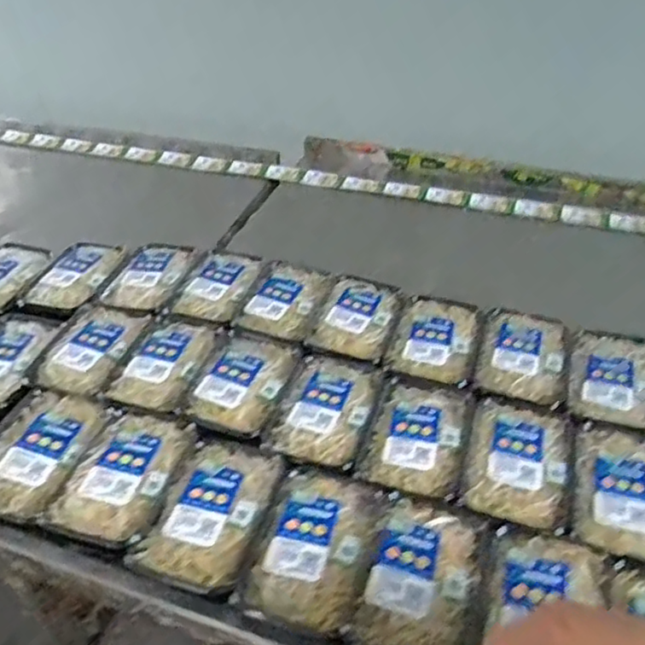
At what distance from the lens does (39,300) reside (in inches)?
41.54

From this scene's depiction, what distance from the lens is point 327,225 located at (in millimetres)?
1581

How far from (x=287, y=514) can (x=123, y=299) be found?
19.73 inches

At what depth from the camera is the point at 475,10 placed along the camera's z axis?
1265 millimetres

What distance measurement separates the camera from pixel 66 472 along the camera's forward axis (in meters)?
0.786

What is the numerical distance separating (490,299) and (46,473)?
3.601ft

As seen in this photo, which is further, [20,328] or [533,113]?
[533,113]

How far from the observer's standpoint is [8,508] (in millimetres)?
744

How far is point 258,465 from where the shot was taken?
78.4 cm

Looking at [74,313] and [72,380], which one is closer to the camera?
[72,380]

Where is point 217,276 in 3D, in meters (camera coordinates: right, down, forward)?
(-0.176, -0.078, 1.077)

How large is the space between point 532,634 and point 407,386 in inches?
18.83

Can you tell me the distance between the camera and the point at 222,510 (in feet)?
2.378

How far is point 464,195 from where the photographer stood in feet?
4.519

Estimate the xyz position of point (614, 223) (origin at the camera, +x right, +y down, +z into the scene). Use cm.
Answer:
(58.8, -20.0, 129.1)

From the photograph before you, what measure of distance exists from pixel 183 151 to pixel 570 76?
0.964 meters

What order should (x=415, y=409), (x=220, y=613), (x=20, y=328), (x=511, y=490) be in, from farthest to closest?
1. (x=20, y=328)
2. (x=415, y=409)
3. (x=511, y=490)
4. (x=220, y=613)

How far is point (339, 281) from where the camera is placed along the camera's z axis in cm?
106.2

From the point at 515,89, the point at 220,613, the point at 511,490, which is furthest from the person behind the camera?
the point at 515,89

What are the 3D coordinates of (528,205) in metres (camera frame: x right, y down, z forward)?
(0.432, -0.246, 1.344)

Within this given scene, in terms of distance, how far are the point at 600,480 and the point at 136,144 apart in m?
1.376

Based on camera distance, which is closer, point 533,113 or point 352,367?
point 352,367

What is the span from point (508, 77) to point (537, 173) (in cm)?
31.9
